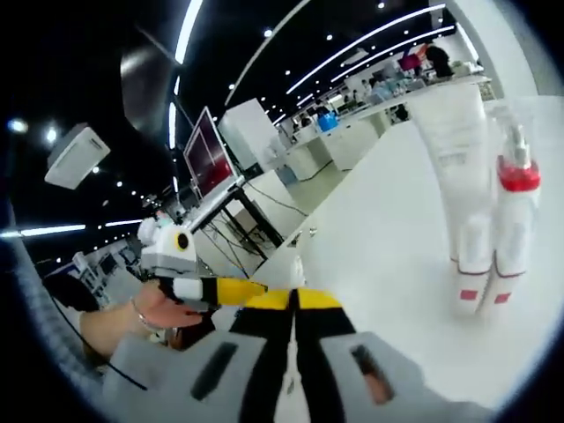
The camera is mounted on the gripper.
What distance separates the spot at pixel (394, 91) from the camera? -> 9.7 ft
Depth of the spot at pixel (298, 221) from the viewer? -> 7.4 ft
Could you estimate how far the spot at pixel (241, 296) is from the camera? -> 0.5 ft
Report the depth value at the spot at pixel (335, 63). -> 14.0 ft
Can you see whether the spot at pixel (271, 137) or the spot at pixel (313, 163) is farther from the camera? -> the spot at pixel (271, 137)
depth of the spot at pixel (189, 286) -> 0.5 ft
